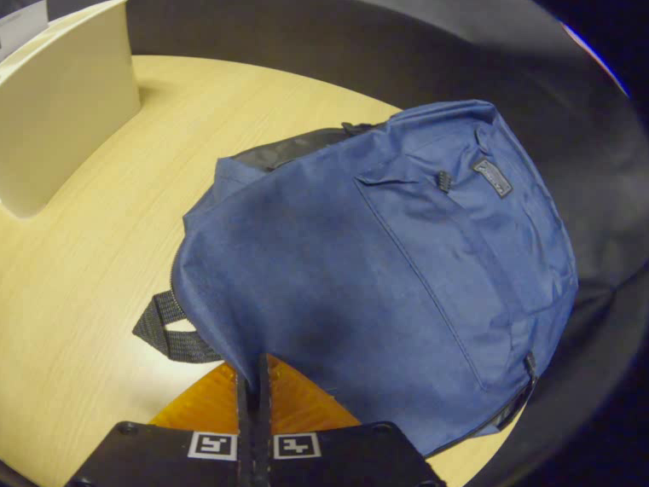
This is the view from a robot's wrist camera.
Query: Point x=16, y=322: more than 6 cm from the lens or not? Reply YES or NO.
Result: YES
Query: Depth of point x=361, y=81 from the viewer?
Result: 37.5 cm
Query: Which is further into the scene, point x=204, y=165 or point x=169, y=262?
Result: Point x=204, y=165
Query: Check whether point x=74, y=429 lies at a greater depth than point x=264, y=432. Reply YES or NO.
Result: YES
